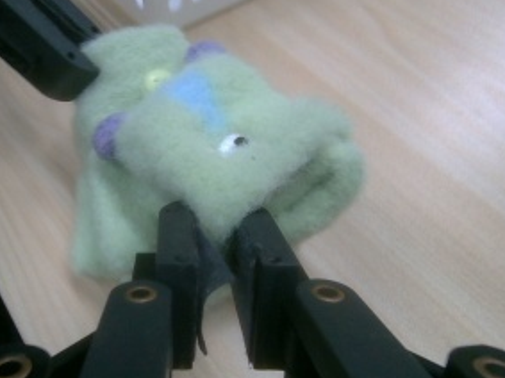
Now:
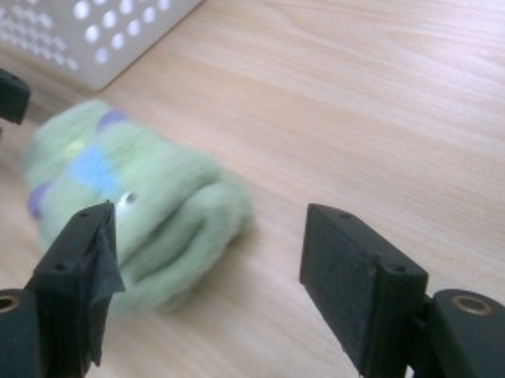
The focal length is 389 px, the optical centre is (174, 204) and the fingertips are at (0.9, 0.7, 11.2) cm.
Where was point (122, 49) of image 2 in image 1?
[199, 0]
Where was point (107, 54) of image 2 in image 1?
[182, 2]
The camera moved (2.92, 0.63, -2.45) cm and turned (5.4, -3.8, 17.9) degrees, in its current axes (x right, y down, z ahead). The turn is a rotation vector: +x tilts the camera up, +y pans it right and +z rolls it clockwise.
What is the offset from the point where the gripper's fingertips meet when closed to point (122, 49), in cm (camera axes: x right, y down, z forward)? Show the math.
In image 1: (199, 0)
Lens distortion: small
Corrected for the turn = (199, 0) rotated by (-5.4, 3.8, -17.9) degrees = (167, 42)
Parallax in x = 167 - 122 = 45 px
Pixels from centre = 167 - 174 = -7 px
Depth = (focal length × move right - pixels from centre × move ahead) / parallax = (389 × 2.92 - (-7) × (-2.45)) / 45 = (1135.88 - 17.15) / 45 = 1118.73 / 45 = 24.9 cm
Right of the camera = (x - centre x) × depth / focal length = (122 - 174) × 24.9 / 389 = -3.3 cm
Down from the camera = (y - centre y) × depth / focal length = (49 - 204) × 24.9 / 389 = -9.9 cm
From the fingertips = (right, down, depth) - fingertips = (-3.3, -9.9, 24.9) - (0.9, 0.7, 11.2) = (-4.2, -10.6, 13.7) cm
Between the fingers? no
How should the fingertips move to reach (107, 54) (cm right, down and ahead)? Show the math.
In image 1: (182, 2)
Lens distortion: small
Corrected for the turn = (182, 2) rotated by (-5.4, 3.8, -17.9) degrees = (152, 49)
Parallax in x = 152 - 107 = 45 px
Pixels from centre = 152 - 174 = -22 px
Depth = (focal length × move right - pixels from centre × move ahead) / parallax = (389 × 2.92 - (-22) × (-2.45)) / 45 = (1135.88 - 53.9) / 45 = 1081.98 / 45 = 24.0 cm
Right of the camera = (x - centre x) × depth / focal length = (107 - 174) × 24.0 / 389 = -4.1 cm
Down from the camera = (y - centre y) × depth / focal length = (54 - 204) × 24.0 / 389 = -9.3 cm
From the fingertips = (right, down, depth) - fingertips = (-4.1, -9.3, 24.0) - (0.9, 0.7, 11.2) = (-5.0, -10.0, 12.8) cm
Between the fingers? no
